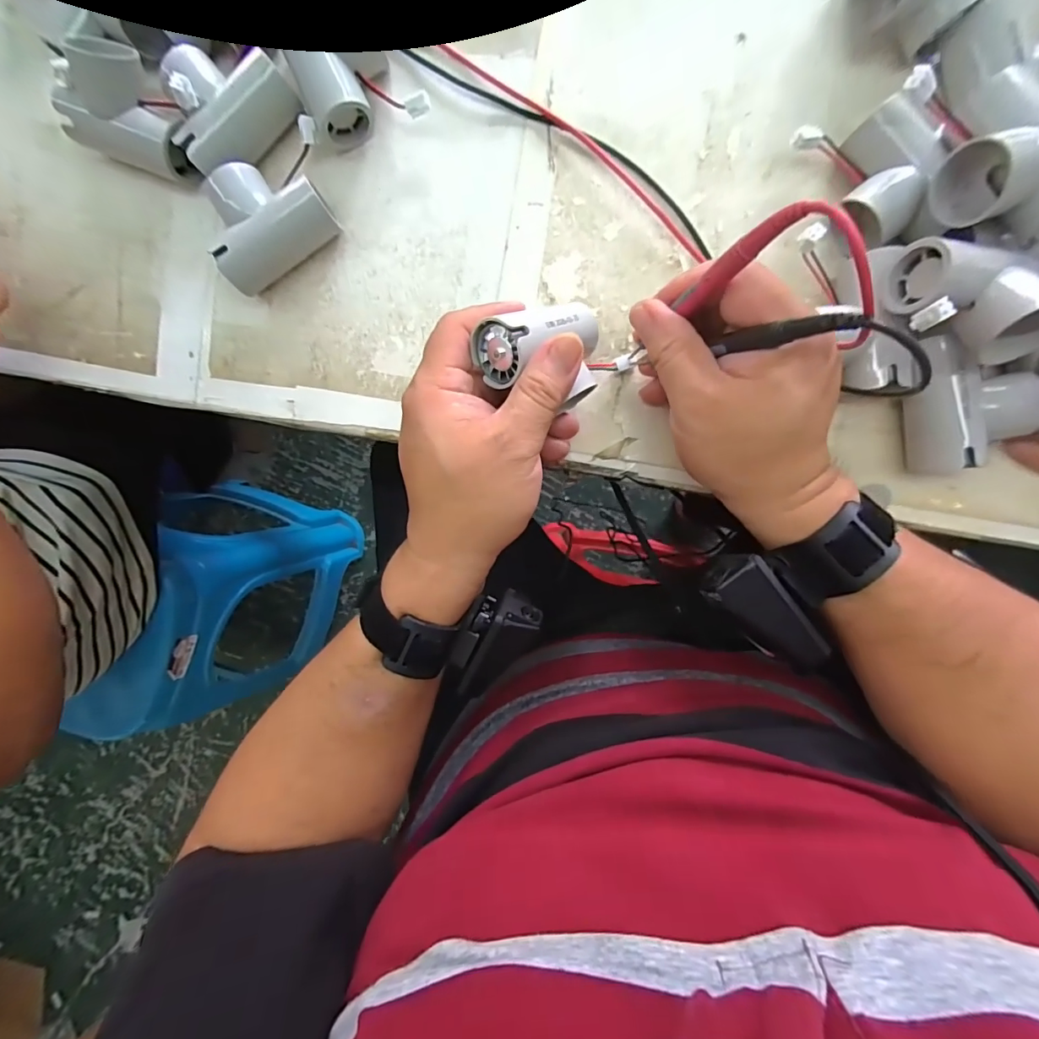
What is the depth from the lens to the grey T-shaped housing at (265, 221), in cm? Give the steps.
Edges: (221, 165), (295, 268)
Real size parallel to the image plane ≈ 7.8 cm
Apparent size = √((295 − 221)² + (268 − 165)²) = 127 px
Focal length ≈ 480 px
Depth = focal length × real size ÷ apparent size = 480 × 7.8 ÷ 127 = 29.5 cm
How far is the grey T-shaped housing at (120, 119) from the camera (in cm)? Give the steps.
Edges: (50, 92), (185, 157)
Real size parallel to the image plane ≈ 9.0 cm
Apparent size = √((185 − 50)² + (157 − 92)²) = 150 px
Depth = focal length × real size ÷ apparent size = 480 × 9.0 ÷ 150 = 28.8 cm
